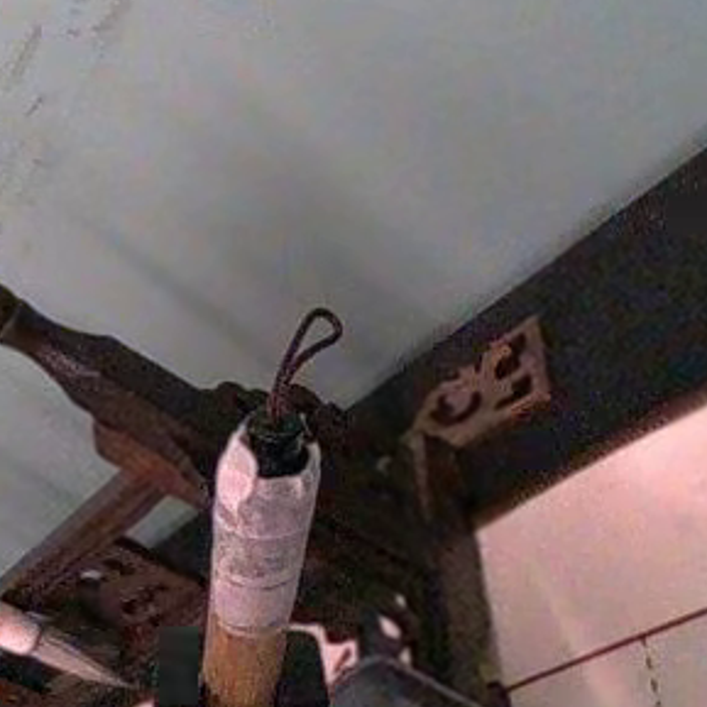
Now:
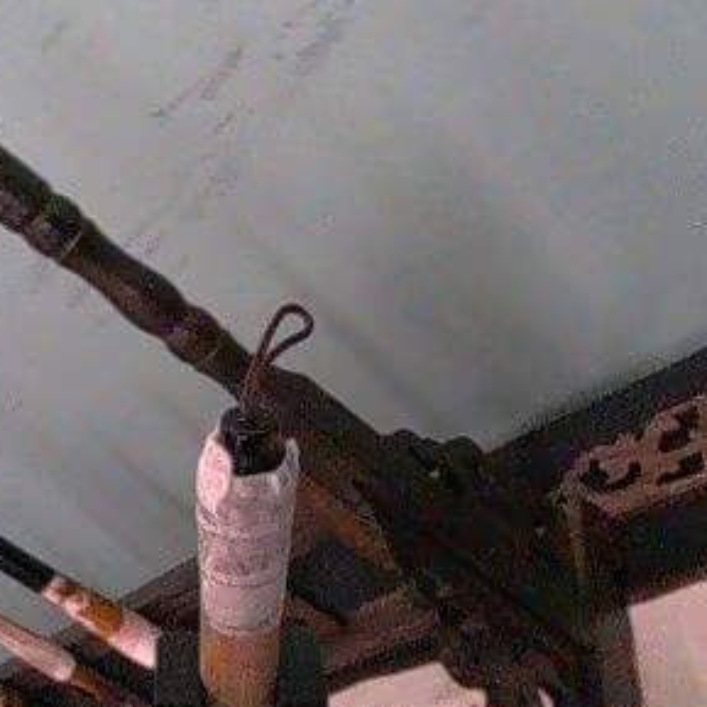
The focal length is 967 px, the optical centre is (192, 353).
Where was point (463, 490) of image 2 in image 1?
hidden
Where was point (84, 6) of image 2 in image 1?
out of view
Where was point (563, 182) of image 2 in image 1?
[372, 128]
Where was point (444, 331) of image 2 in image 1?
[288, 289]
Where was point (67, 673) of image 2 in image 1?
out of view
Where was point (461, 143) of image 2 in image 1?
[267, 100]
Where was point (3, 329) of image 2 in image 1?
out of view
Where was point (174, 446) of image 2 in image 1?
[43, 433]
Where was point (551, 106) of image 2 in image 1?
[346, 54]
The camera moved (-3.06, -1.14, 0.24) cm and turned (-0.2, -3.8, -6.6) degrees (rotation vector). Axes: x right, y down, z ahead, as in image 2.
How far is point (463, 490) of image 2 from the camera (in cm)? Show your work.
Same point in image 1: hidden, so can't triangulate
Depth by eye ≈ 26.2 cm
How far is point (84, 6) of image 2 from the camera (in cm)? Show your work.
Same point in image 1: out of view, so can't triangulate
Depth by eye ≈ 29.7 cm
